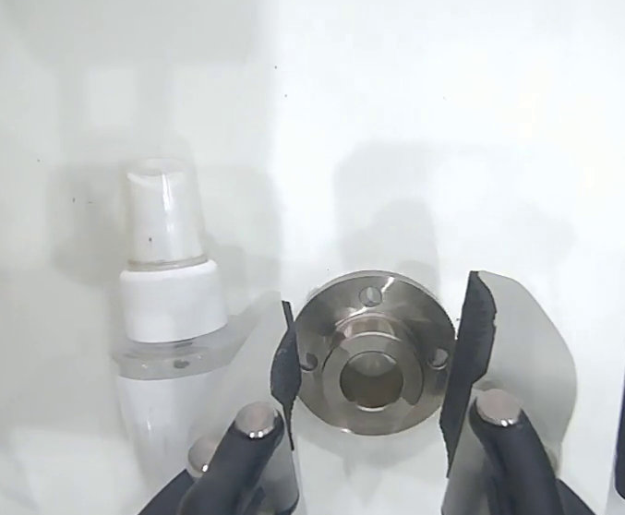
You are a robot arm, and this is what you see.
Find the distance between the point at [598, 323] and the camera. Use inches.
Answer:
5.2 inches
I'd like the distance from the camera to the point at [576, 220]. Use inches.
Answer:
5.1 inches
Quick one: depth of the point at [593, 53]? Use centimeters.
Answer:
12.0 centimeters
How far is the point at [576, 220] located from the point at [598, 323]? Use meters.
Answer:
0.036 meters
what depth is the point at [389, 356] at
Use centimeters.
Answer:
12.0 centimeters
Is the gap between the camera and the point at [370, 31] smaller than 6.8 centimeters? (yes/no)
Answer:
no
